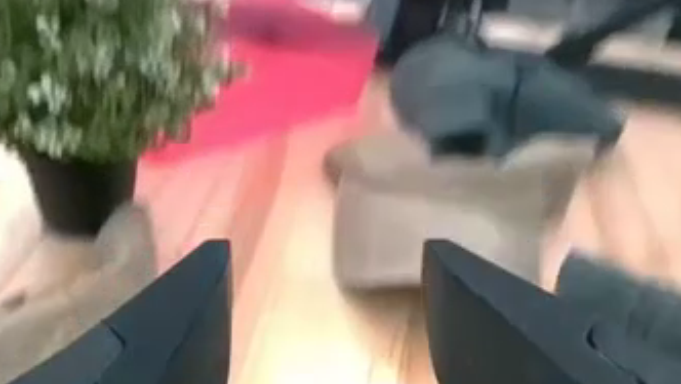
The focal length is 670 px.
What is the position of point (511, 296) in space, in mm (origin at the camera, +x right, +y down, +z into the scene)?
(21, 13, 87)

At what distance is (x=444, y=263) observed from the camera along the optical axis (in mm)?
98

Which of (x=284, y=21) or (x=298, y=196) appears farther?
(x=284, y=21)

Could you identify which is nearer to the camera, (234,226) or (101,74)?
(101,74)

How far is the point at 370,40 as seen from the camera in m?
0.63

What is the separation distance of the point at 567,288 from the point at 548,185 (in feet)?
0.33

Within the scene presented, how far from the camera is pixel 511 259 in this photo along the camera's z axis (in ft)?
1.47

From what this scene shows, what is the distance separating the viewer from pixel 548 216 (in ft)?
1.75

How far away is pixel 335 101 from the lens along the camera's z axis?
0.63m

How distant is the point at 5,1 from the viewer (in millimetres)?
331

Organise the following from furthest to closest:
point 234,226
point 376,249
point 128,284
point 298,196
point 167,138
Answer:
point 298,196 > point 234,226 > point 376,249 > point 167,138 > point 128,284

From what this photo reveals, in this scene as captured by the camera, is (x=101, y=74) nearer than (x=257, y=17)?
Yes

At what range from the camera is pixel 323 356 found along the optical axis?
1.305ft

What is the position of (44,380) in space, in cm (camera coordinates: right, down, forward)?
(-2.8, 1.8, 6.0)

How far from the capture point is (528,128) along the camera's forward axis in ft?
2.02

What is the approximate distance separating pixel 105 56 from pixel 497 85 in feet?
1.24

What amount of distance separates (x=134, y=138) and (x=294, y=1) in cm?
42.1

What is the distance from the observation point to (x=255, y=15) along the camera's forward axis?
713 millimetres

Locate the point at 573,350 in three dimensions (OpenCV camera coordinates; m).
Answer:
(0.024, 0.016, 0.072)

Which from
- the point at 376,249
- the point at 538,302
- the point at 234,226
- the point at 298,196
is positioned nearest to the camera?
the point at 538,302

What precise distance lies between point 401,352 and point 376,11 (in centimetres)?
45.3

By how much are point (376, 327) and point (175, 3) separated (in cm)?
23.0
